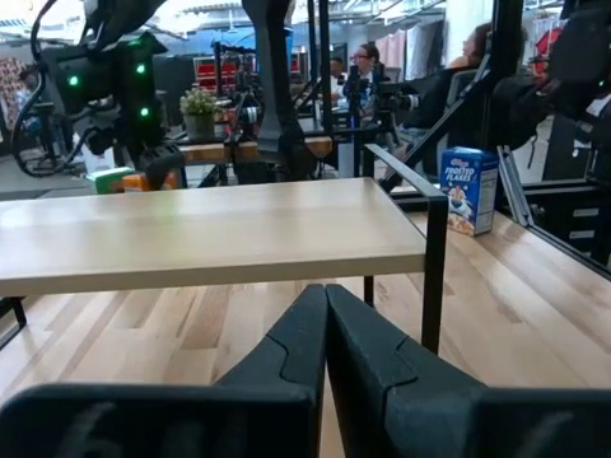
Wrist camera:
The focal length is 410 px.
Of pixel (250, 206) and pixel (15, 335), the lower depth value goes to pixel (250, 206).
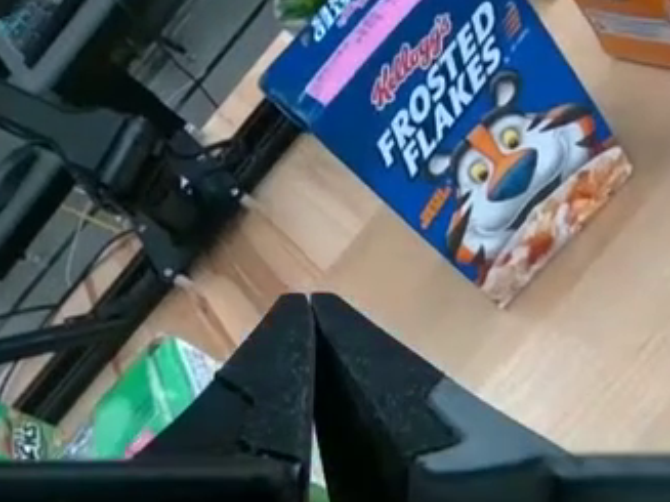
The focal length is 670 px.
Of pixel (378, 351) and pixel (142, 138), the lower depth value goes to pixel (378, 351).
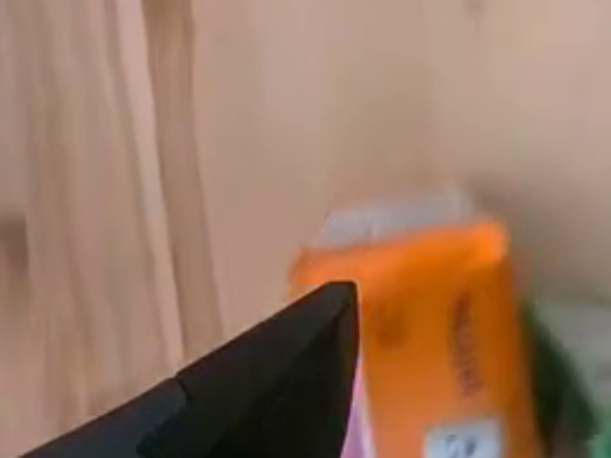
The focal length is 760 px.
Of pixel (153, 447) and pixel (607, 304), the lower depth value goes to pixel (153, 447).
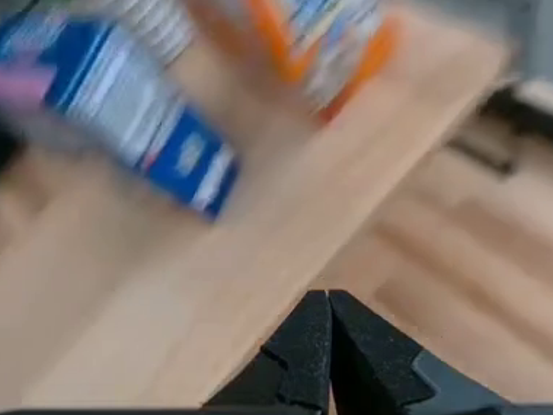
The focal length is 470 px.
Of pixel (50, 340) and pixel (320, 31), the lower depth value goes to pixel (320, 31).
